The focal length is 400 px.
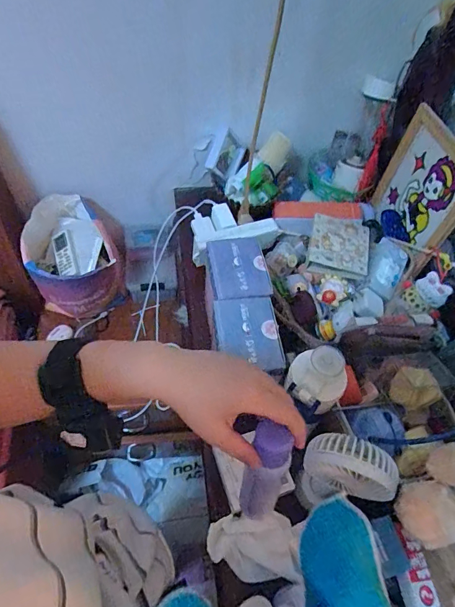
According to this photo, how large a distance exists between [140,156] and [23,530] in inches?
32.00

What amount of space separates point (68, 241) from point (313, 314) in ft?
1.920

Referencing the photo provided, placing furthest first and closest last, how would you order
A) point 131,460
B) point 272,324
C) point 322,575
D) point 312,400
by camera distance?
point 131,460 → point 272,324 → point 312,400 → point 322,575

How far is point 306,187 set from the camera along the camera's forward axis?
0.907 m

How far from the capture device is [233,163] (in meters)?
0.872

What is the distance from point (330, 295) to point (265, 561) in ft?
1.350

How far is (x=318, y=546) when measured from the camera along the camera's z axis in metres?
0.314

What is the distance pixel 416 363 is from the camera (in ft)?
1.878

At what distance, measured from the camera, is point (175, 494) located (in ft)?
3.993

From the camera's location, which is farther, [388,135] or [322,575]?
[388,135]

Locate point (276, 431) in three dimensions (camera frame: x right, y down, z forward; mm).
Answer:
(40, 106, 333)

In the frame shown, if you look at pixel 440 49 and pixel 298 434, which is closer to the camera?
pixel 298 434

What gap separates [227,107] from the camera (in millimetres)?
826

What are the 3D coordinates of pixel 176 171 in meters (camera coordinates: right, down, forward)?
(-0.119, -0.306, 0.931)

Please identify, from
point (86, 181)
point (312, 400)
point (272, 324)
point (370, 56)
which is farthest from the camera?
point (86, 181)

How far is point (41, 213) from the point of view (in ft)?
2.917

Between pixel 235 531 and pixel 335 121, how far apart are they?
79.9cm

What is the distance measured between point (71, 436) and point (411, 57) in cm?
83.0

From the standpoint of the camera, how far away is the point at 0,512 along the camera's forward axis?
0.239m

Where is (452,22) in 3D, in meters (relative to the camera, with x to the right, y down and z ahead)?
(0.376, -0.470, 0.669)

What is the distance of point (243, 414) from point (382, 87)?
73.4 cm

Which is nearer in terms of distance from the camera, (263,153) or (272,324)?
(272,324)

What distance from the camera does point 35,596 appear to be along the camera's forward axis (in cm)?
21.8
